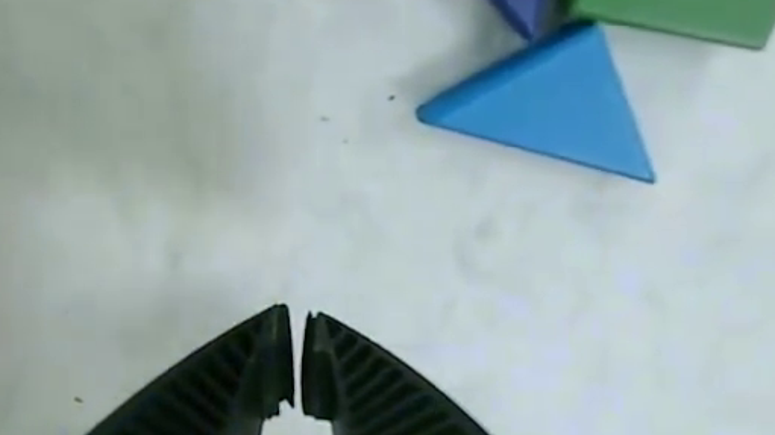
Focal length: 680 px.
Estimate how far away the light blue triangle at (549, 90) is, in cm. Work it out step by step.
True size ~ 2.3 cm
Edges: (533, 151), (566, 27)
Size in the image = sqrt((566 - 533)**2 + (151 - 27)**2) = 128 px
Distance = focal length * true size / size in the image = 680 * 2.3 / 128 = 12.2 cm
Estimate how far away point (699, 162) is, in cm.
13.8
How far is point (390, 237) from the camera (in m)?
0.148
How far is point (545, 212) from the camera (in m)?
0.145
